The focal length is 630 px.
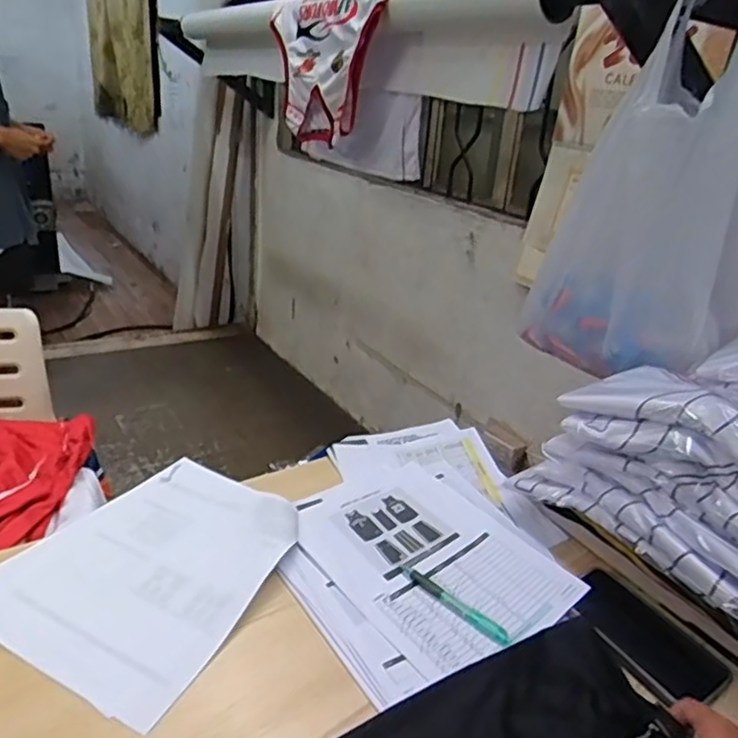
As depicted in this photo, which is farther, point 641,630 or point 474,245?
point 474,245

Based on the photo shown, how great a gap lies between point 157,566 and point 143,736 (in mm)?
181

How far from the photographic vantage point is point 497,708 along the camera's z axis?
0.559 meters

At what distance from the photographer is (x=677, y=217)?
2.756 ft

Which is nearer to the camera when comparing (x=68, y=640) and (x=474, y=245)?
(x=68, y=640)

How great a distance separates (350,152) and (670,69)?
0.913 m

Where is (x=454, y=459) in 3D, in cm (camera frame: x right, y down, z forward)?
(12.0, 12.6, 88.0)

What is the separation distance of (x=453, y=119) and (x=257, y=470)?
4.227 feet

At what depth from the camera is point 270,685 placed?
0.567 m

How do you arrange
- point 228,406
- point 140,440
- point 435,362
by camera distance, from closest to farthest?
point 435,362
point 140,440
point 228,406

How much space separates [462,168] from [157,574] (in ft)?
5.057

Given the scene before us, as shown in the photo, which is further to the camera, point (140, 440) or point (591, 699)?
point (140, 440)

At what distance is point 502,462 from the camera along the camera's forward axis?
172.3 cm

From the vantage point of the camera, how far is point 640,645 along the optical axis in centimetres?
67.0

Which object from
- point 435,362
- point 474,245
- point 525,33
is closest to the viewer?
point 525,33

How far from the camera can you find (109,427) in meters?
2.252

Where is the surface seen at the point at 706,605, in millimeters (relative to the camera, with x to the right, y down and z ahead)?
(324, 227, 600)

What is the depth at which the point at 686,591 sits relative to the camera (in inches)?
24.22

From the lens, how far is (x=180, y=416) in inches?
93.29

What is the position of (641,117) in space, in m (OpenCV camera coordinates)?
(0.335, -0.309, 0.766)

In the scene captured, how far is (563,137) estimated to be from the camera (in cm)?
148.2

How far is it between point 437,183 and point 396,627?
5.288 feet

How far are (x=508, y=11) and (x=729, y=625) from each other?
99.9cm
